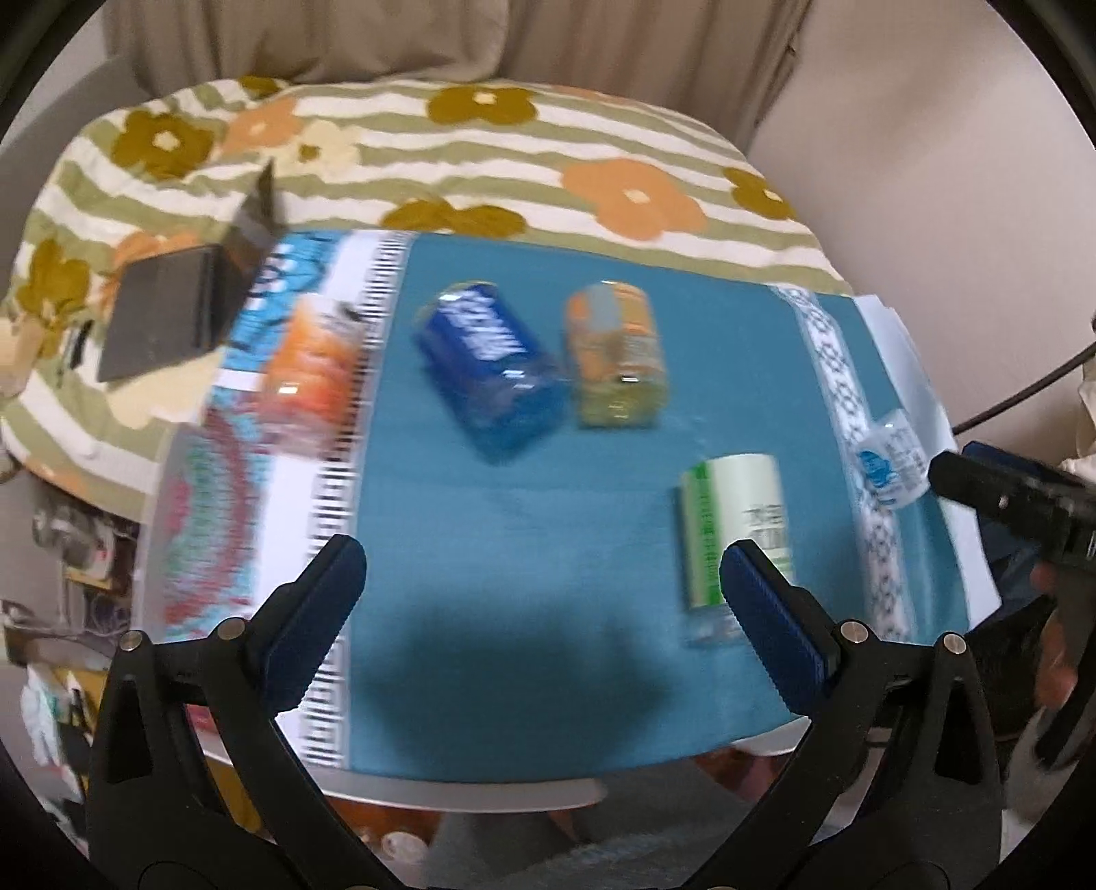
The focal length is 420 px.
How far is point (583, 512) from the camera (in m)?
0.258
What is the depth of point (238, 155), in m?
0.632
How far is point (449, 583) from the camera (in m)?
0.224
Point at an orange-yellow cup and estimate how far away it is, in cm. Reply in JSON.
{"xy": [617, 363], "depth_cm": 24.3}
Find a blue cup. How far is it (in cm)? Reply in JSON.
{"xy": [490, 374], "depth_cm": 22.2}
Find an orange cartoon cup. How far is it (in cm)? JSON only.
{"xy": [312, 374], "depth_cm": 20.5}
